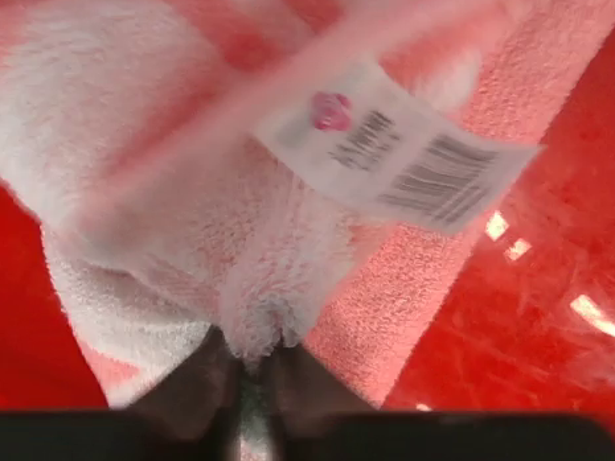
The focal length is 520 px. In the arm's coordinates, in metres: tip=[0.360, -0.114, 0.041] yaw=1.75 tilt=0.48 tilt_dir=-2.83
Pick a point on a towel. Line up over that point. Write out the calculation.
Towel: at (105, 64)
Where the gripper would land: (252, 315)
Gap right in the picture ≈ -0.033 m
Gap up in the picture ≈ 0.069 m
Picture right, in the arm's axes = (cos(yaw), sin(yaw)) = (cos(1.75), sin(1.75)) = (-0.178, 0.984)
Picture up, in the arm's axes = (-sin(yaw), cos(yaw)) = (-0.984, -0.178)
Move = gap right * picture right + gap up * picture up = -0.033 * (-0.178, 0.984) + 0.069 * (-0.984, -0.178) = (-0.062, -0.045) m
Goal = tip + move = (0.360, -0.114) + (-0.062, -0.045) = (0.298, -0.159) m
Length of the move = sqrt((-0.062)^2 + (-0.045)^2) = 0.077 m
Lined up before the move (within 0.02 m)? 0.077 >= 0.02, so no
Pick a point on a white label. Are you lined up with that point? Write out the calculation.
White label: at (369, 145)
Where the gripper would land: (252, 315)
Gap right in the picture ≈ 0.029 m
Gap up in the picture ≈ 0.050 m
Picture right, in the arm's axes = (cos(yaw), sin(yaw)) = (cos(1.75), sin(1.75)) = (-0.178, 0.984)
Picture up, in the arm's axes = (-sin(yaw), cos(yaw)) = (-0.984, -0.178)
Move = gap right * picture right + gap up * picture up = 0.029 * (-0.178, 0.984) + 0.050 * (-0.984, -0.178) = (-0.054, 0.020) m
Goal = tip + move = (0.360, -0.114) + (-0.054, 0.020) = (0.306, -0.094) m
Length of the move = sqrt((-0.054)^2 + 0.020^2) = 0.058 m
Lined up (within 0.02 m)? 0.058 >= 0.02, so no
